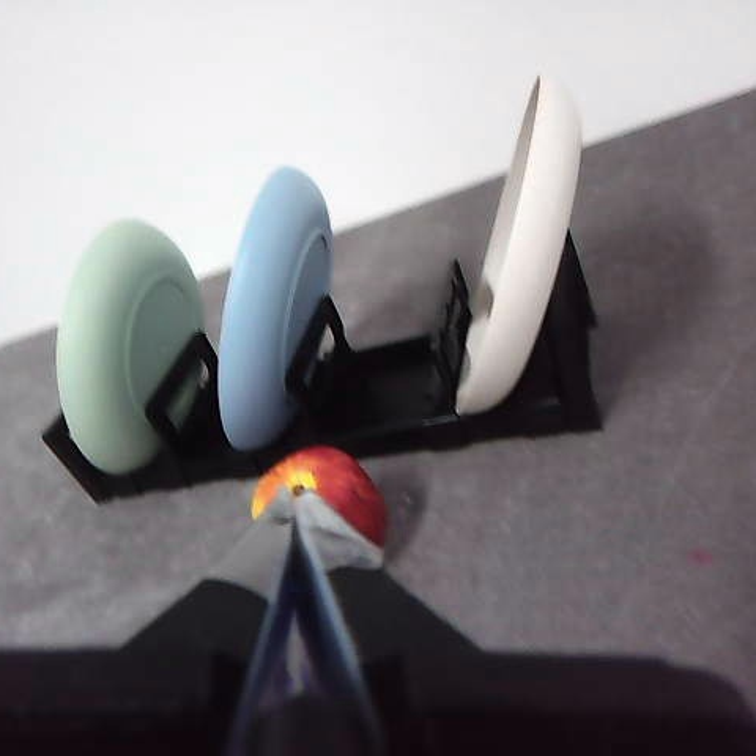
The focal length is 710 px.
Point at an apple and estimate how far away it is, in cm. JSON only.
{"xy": [326, 471], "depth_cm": 38.1}
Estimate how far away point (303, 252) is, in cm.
43.5
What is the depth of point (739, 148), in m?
0.571
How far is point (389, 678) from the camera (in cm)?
6.5
